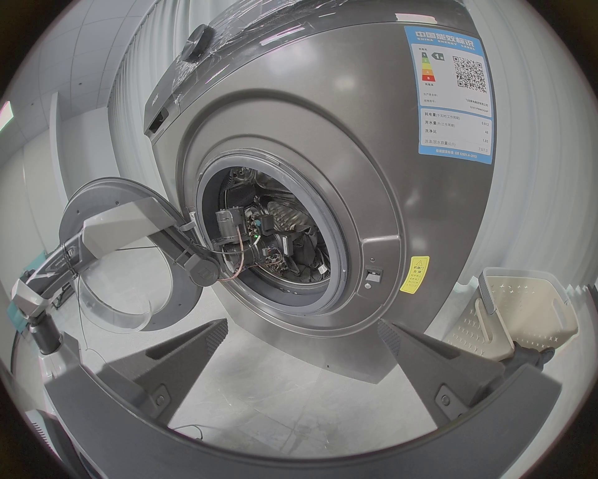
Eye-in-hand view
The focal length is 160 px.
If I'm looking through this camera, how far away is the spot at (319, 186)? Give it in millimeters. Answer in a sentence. The distance between the lens and the spot at (319, 186) is 168 mm.
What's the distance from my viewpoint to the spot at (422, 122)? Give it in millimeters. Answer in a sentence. The distance between the camera and the spot at (422, 122) comes out to 87 mm.
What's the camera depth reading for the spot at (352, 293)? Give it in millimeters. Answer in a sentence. The distance from the camera to the spot at (352, 293) is 221 mm.
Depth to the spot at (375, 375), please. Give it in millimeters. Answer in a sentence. The z-distance from the camera to the spot at (375, 375) is 325 mm.
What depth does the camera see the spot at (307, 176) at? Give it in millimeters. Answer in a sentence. The spot at (307, 176) has a depth from the camera of 168 mm.
